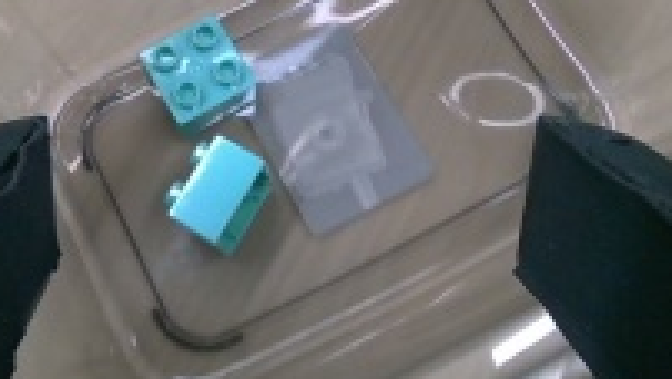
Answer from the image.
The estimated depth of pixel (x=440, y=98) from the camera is 0.283m.
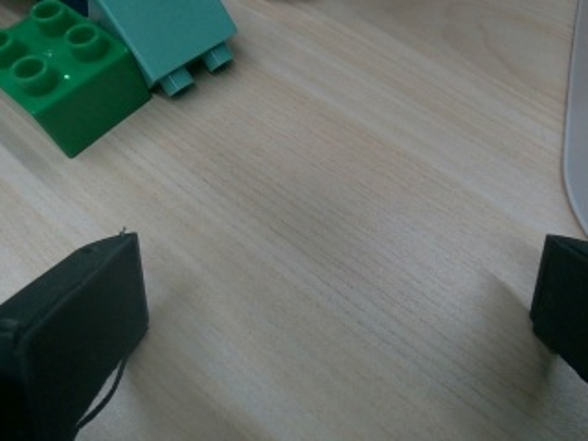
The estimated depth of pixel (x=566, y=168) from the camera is 0.114m.
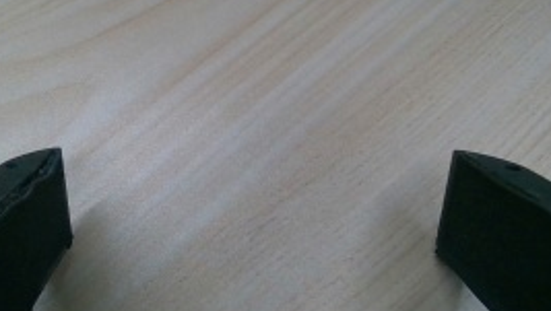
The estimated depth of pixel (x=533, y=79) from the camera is 0.133m.
